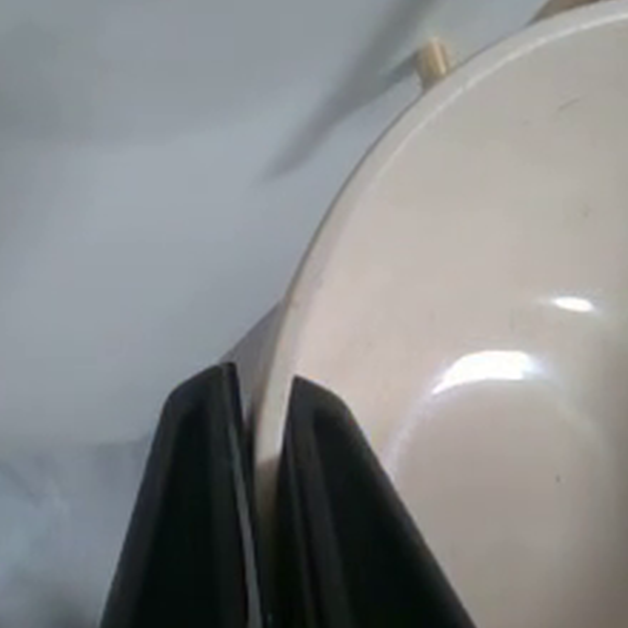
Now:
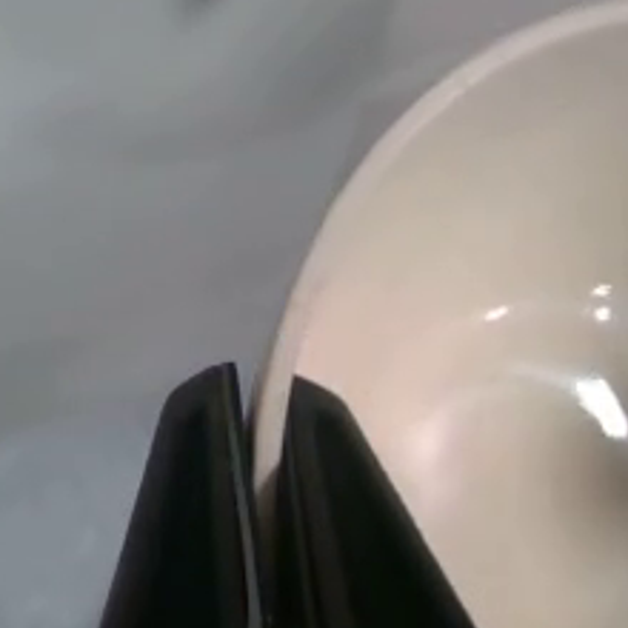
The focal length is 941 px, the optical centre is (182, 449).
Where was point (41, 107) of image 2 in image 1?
[140, 214]
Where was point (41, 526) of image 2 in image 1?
out of view
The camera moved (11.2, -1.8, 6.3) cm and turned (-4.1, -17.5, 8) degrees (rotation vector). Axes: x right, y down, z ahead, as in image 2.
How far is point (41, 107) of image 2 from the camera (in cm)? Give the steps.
Match in image 1: (140, 214)
Lens distortion: small
Without the rotation = (140, 214) rotated by (4.1, 17.5, -8) degrees = (395, 121)
Parallax in x = 395 - 41 = 354 px
Pixels from centre = 395 - 182 = 213 px
Depth = (focal length × move right - pixels from centre × move ahead) / parallax = (941 × 11.2 - 213 × 6.3) / 354 = (10539.2 - 1341.9) / 354 = 9197.3 / 354 = 26.0 cm
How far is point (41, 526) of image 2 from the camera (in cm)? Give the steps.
Match in image 1: out of view, so can't triangulate
Depth by eye ≈ 69.8 cm
